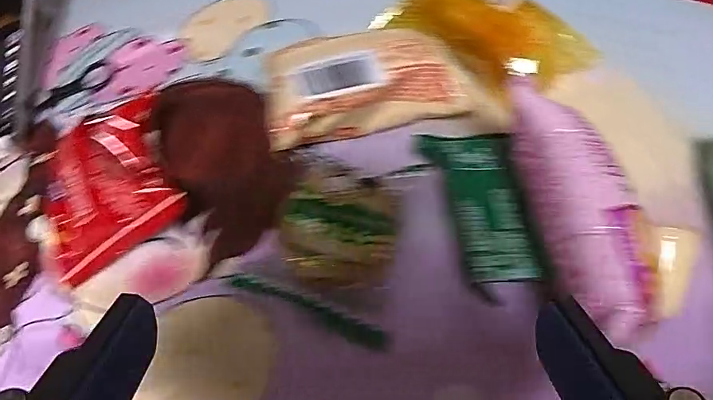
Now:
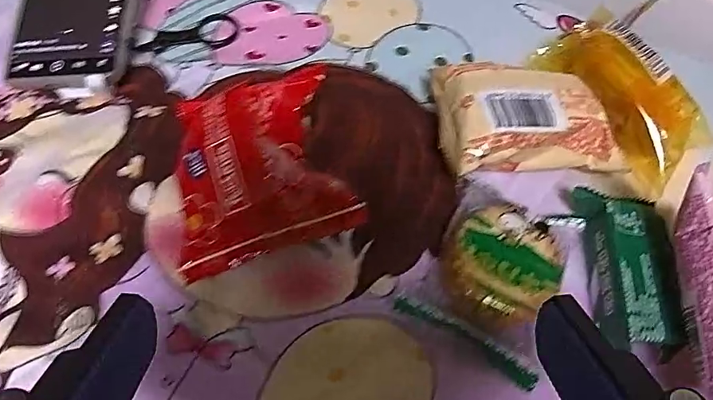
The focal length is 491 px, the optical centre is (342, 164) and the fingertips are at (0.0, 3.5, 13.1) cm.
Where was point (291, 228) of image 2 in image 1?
[129, 229]
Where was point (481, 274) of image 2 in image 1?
[309, 240]
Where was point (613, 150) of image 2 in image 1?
[458, 91]
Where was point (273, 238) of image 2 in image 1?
[120, 240]
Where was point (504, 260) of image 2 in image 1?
[329, 222]
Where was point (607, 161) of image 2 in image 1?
[456, 103]
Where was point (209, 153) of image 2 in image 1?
[66, 179]
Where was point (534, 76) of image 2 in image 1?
[356, 40]
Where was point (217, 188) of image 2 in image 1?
[70, 206]
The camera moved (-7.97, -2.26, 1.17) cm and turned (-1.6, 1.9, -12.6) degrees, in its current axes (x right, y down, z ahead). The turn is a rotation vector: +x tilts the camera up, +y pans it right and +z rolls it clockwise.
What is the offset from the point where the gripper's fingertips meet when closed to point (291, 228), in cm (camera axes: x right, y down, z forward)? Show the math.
Match in image 1: (129, 229)
Lens distortion: too large to triangulate
Depth ≈ 17.5 cm
Right of the camera = (x - centre x) * depth / focal length = (291 - 342) * 17.5 / 491 = -1.8 cm
Down from the camera = (y - centre y) * depth / focal length = (228 - 164) * 17.5 / 491 = 2.3 cm
From the fingertips = (right, down, depth) - fingertips = (-1.8, 2.3, 17.5) - (0.0, 3.5, 13.1) = (-1.8, -1.2, 4.4) cm
Between the fingers? no
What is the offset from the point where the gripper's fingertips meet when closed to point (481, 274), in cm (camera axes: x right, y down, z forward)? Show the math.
Match in image 1: (309, 240)
Lens distortion: small
Without the rotation = (309, 240) rotated by (1.6, -1.9, 12.6) degrees = (279, 216)
Parallax in x = 279 - 481 = -202 px
Pixels from centre = 279 - 342 = -63 px
Depth = (focal length * move right - pixels from centre * move ahead) / parallax = (491 * (-7.97) - (-63) * 1.17) / (-202) = (-3913.27 - (-73.71)) / (-202) = -3839.56 / (-202) = 19.0 cm
Right of the camera ≈ 5.6 cm
Down from the camera ≈ 4.5 cm
From the fingertips = (right, down, depth) - fingertips = (5.6, 4.5, 19.0) - (0.0, 3.5, 13.1) = (5.6, 1.0, 5.9) cm
Between the fingers? no
